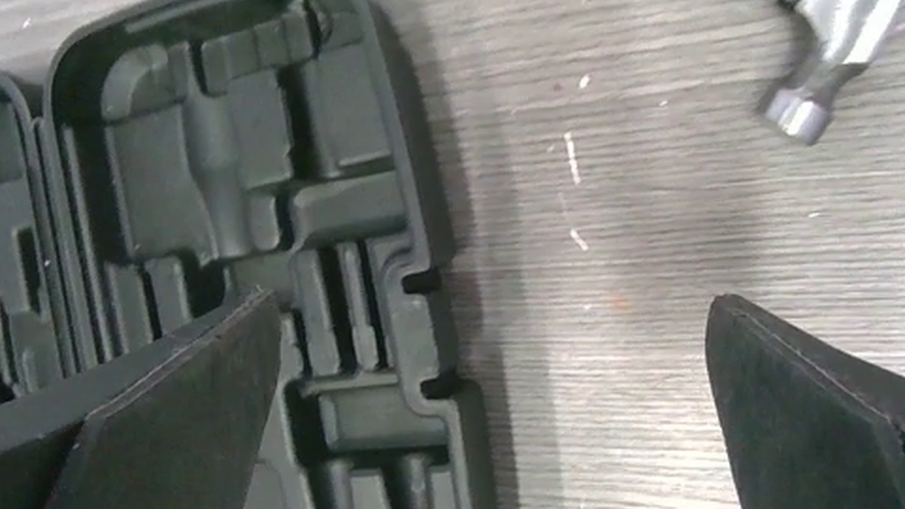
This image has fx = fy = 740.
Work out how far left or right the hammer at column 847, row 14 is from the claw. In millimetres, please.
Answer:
96 millimetres to the right
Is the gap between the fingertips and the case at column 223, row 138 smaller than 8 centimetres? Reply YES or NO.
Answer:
NO
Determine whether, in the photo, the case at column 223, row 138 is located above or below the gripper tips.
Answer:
above
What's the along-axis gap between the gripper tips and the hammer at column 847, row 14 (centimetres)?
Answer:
8.8 centimetres
